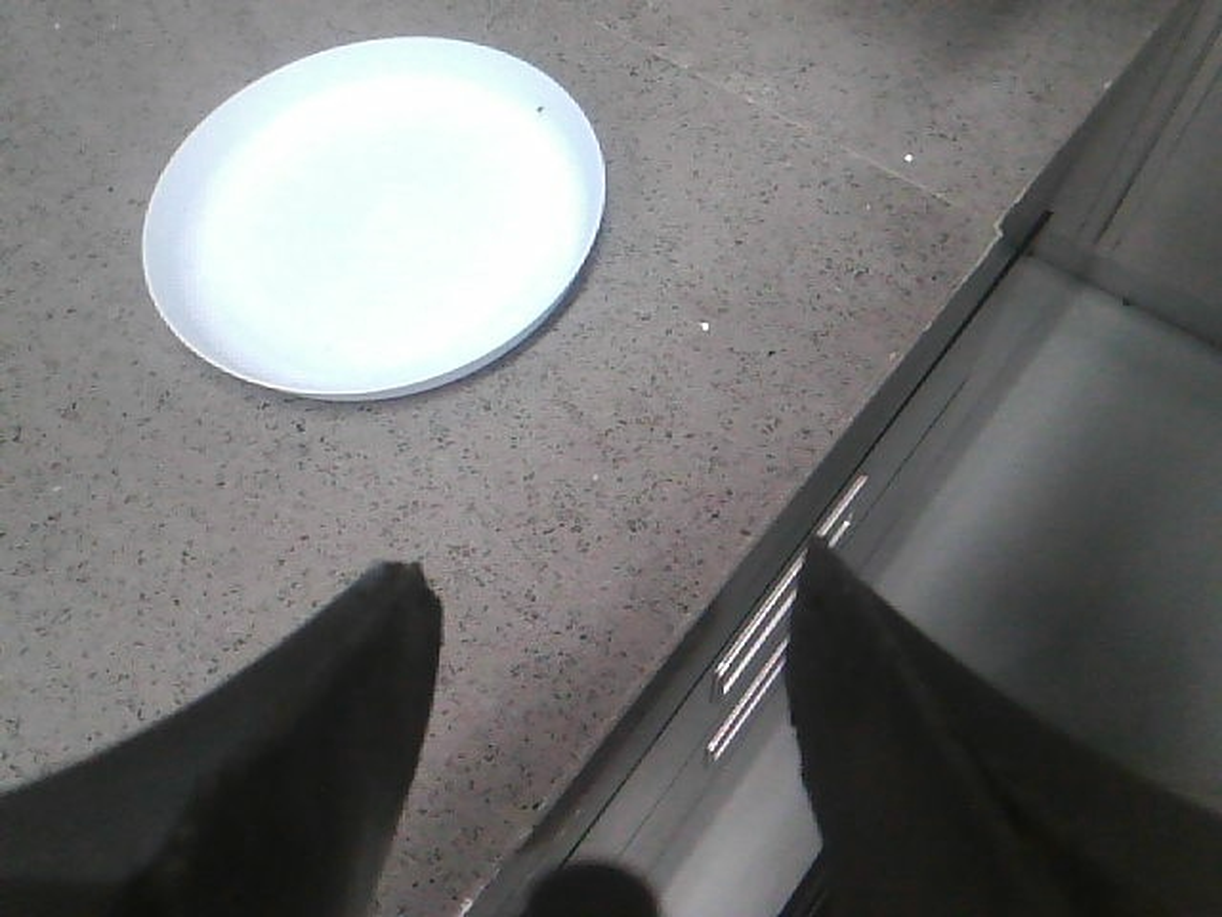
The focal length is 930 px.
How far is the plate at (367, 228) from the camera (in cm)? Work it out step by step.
Actual span ≈ 18.2 cm
Opposite edges: (146, 218), (600, 218)
Span in pixels = 600 - 146 = 454 px
Distance = focal length × actual span / span in pixels = 930 × 18.2 / 454 = 37.3 cm
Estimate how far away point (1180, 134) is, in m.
1.08
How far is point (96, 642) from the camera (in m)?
0.31
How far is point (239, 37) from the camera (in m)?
0.46
